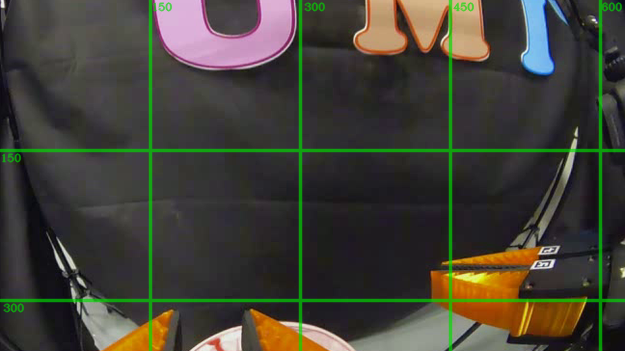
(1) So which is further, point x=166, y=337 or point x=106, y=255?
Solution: Point x=106, y=255
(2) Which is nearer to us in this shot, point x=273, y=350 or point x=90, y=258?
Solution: Point x=273, y=350
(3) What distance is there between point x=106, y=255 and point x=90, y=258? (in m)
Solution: About 0.060 m
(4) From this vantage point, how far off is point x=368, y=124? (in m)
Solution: About 0.561 m
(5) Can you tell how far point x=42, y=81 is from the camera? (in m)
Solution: About 0.416 m
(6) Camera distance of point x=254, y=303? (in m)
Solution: About 0.740 m
